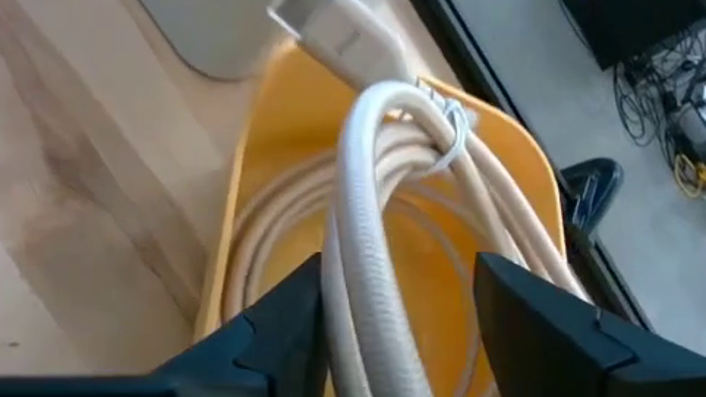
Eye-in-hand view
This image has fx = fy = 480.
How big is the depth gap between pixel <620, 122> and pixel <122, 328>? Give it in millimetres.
About 2058 millimeters further away.
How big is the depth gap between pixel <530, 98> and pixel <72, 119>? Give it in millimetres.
About 1729 millimeters further away.
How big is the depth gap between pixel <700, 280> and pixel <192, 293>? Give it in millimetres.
About 1983 millimeters further away.
